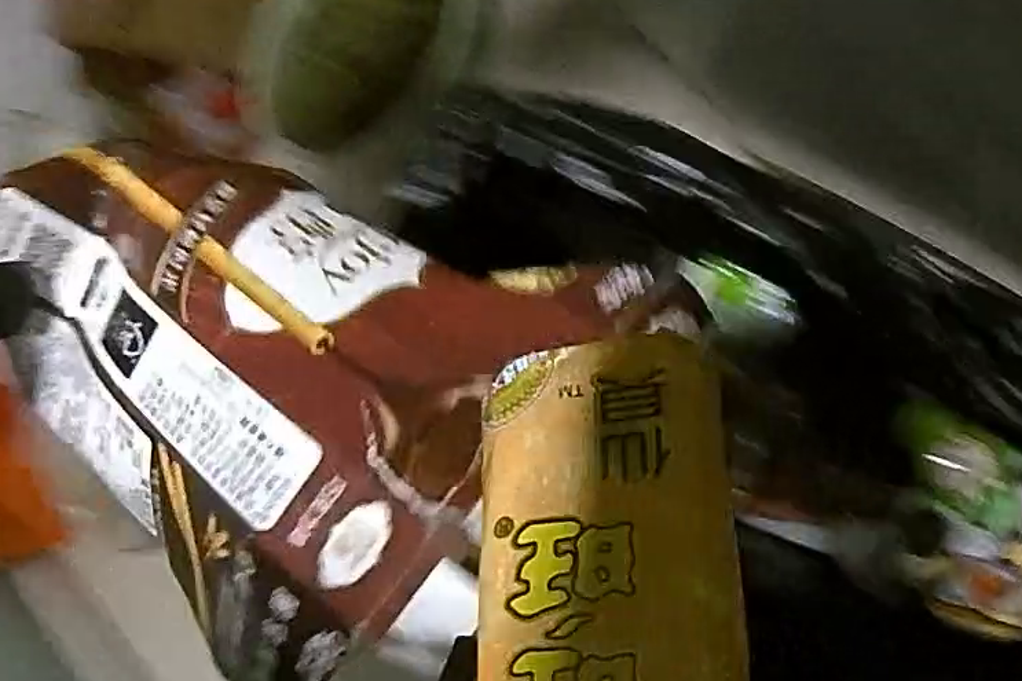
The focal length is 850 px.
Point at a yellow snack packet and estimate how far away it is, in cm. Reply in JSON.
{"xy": [604, 571], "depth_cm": 11.5}
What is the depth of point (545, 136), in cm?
34.9
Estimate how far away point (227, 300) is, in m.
0.174
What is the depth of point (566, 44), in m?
0.763
